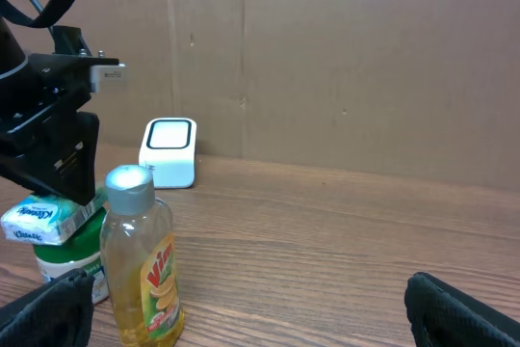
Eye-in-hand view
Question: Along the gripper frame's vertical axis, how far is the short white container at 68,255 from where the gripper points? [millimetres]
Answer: down by 107

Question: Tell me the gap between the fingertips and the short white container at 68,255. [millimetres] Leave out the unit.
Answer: 242

